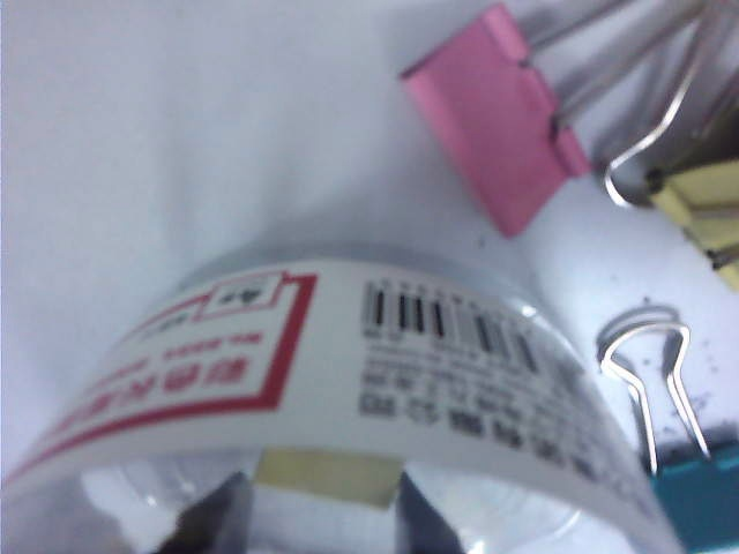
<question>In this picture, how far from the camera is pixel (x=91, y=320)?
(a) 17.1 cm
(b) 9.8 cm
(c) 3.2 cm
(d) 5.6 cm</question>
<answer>b</answer>
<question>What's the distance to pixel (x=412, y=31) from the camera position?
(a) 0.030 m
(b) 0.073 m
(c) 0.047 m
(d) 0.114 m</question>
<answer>b</answer>
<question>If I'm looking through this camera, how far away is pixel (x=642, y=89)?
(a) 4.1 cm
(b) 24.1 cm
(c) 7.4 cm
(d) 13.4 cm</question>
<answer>c</answer>
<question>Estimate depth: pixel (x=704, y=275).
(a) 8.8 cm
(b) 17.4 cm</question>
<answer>a</answer>
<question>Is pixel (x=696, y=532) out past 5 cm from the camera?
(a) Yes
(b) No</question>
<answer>a</answer>
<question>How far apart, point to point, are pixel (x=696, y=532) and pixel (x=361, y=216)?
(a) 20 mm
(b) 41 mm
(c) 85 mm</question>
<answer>c</answer>
